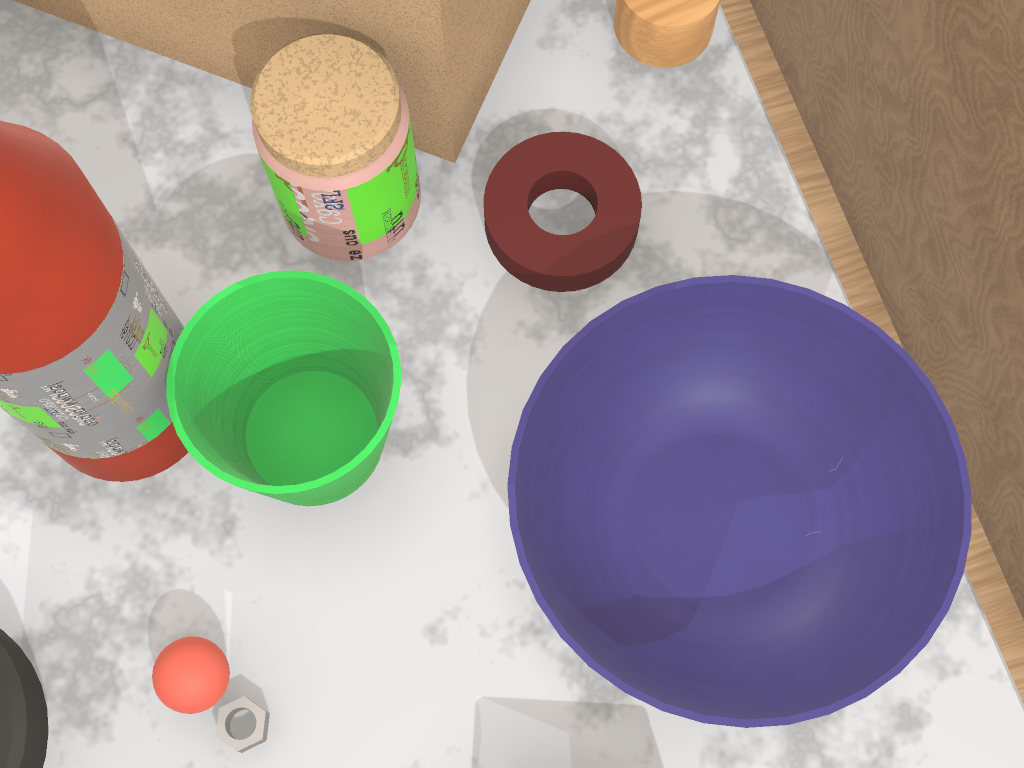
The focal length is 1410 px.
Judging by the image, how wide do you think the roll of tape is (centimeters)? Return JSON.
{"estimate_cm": 7.0}
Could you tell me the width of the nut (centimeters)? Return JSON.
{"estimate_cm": 2.3}
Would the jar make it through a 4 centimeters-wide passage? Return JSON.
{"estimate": false}
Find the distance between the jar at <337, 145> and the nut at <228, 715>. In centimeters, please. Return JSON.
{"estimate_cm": 23.6}
